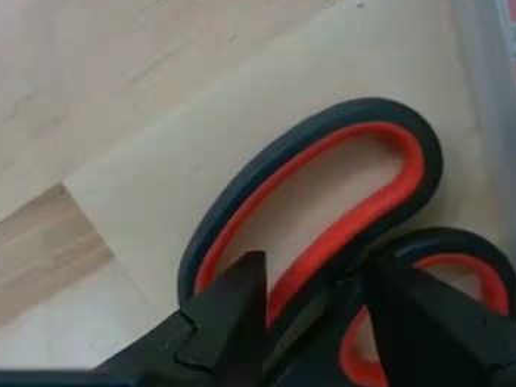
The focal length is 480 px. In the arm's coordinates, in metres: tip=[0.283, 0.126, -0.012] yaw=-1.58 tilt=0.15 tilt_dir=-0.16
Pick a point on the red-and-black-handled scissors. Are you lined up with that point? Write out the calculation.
Red-and-black-handled scissors: at (314, 362)
Spot straight below the gripper: (322, 268)
Offset right in the picture ≈ -0.001 m
Offset up in the picture ≈ -0.023 m
Picture right, in the arm's axes = (cos(yaw), sin(yaw)) = (cos(-1.58), sin(-1.58)) = (-0.009, -1.000)
Picture up, in the arm's axes = (-sin(yaw), cos(yaw)) = (1.000, -0.009)
Move = offset right × picture right + offset up × picture up = -0.001 × (-0.009, -1.000) + (-0.023) × (1.000, -0.009) = (-0.023, 0.001) m
Goal = tip + move = (0.283, 0.126) + (-0.023, 0.001) = (0.260, 0.127) m
Length of the move = √((-0.023)² + 0.001²) = 0.023 m
Lined up (within 0.02 m)? 0.023 ≥ 0.02, so no
